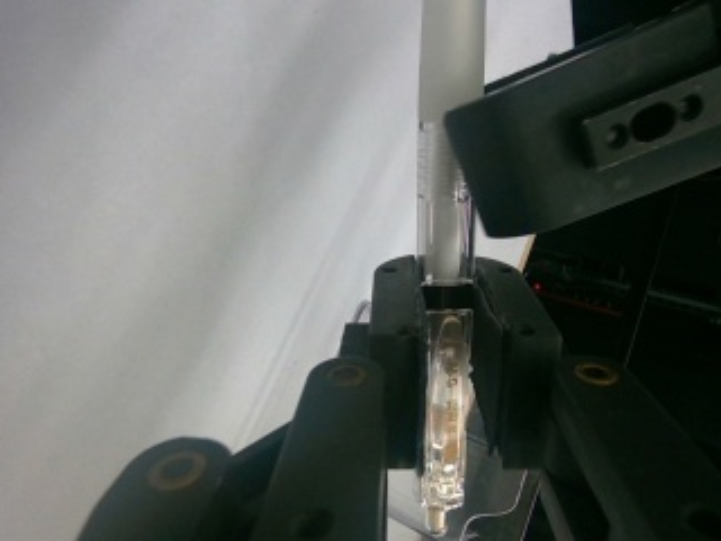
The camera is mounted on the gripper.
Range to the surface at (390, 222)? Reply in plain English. The camera sees the surface at (390, 222) at a depth of 24.9 centimeters.
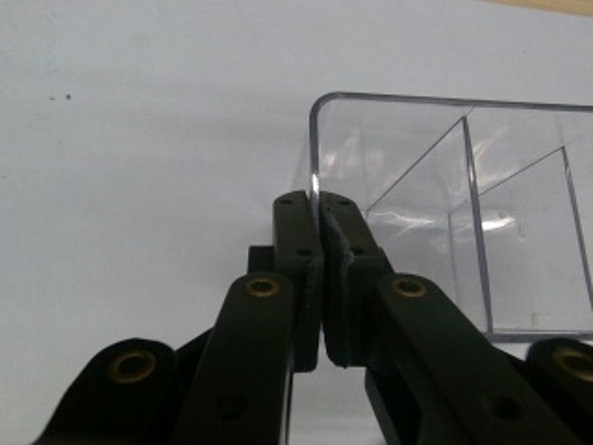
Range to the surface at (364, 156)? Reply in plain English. The camera sees the surface at (364, 156) at a depth of 16.2 centimeters.
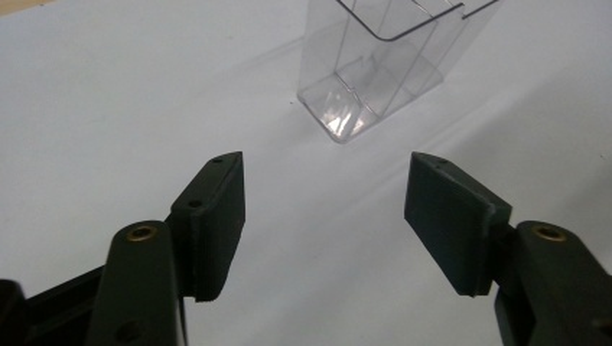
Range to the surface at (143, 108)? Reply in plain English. The camera sees the surface at (143, 108) at a depth of 23.3 centimeters.
